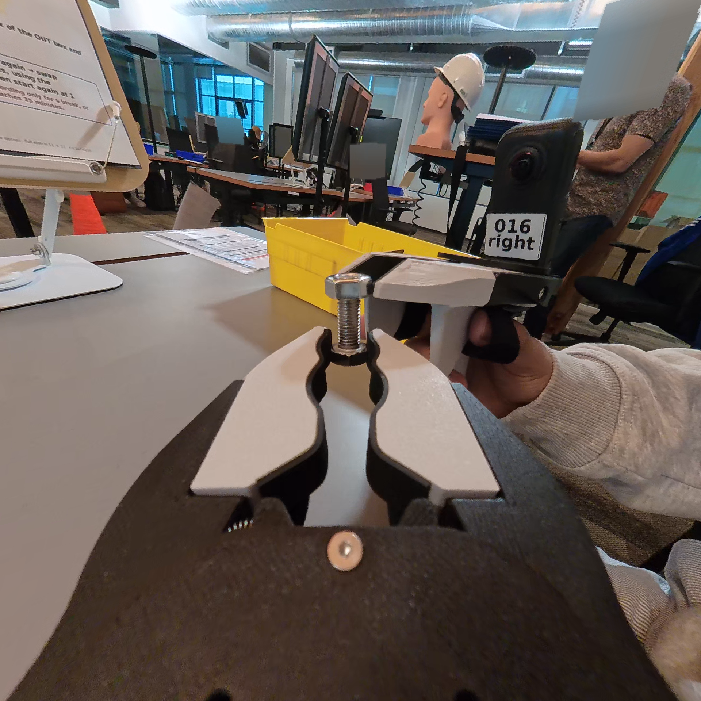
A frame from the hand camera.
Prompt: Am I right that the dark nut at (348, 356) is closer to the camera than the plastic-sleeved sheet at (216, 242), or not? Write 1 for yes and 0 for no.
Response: 1

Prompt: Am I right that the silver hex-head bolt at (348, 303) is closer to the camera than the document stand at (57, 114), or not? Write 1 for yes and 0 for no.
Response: 1

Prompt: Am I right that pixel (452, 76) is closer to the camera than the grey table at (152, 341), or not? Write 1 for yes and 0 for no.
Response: 0

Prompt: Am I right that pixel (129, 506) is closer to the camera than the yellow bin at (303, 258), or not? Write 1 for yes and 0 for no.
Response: 1

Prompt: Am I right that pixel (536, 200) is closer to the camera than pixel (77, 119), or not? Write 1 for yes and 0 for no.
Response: 1

